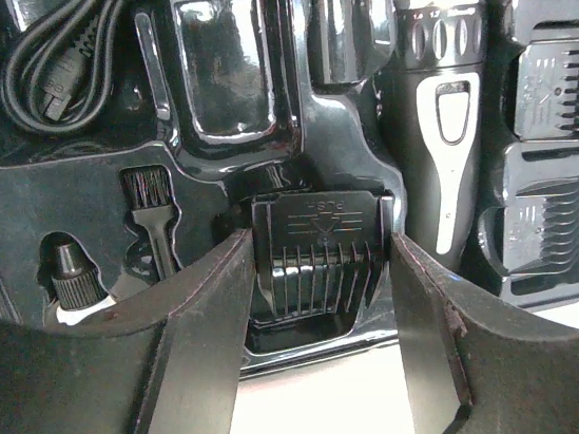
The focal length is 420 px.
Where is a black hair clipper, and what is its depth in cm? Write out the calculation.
Position in the image: (429, 85)
Endpoints: (382, 97), (479, 102)
Apparent span = sqrt((479 - 382)^2 + (102 - 97)^2) = 97 px
True span ≈ 3.5 cm
Depth = focal length * true span / apparent span = 420 * 3.5 / 97 = 15.2 cm
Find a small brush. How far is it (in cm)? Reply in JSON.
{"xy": [148, 185], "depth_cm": 13.4}
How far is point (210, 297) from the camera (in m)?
0.089
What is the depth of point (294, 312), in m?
0.155
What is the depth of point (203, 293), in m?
0.088
